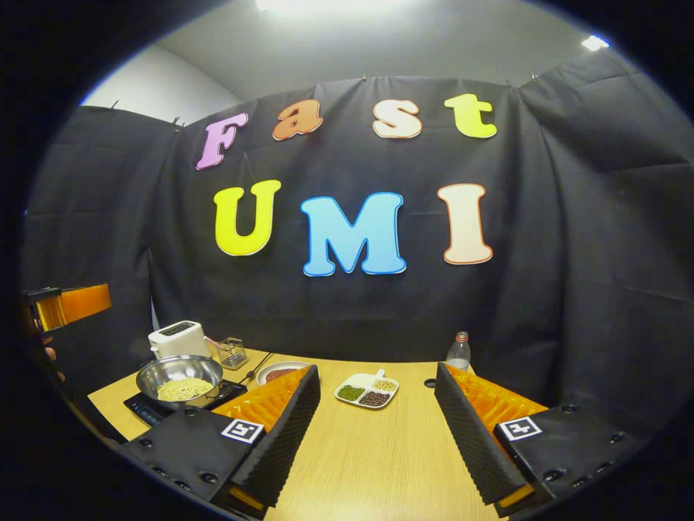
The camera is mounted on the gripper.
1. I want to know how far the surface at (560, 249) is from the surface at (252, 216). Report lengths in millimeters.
Estimated: 1138 millimeters.
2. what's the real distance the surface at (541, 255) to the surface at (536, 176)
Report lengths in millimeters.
I'd say 334 millimeters.
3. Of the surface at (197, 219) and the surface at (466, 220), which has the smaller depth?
The nearer one is the surface at (466, 220).
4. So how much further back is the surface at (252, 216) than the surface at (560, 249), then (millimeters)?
281 millimeters behind.
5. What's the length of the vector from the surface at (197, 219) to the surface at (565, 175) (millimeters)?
Best guess: 1483 millimeters.
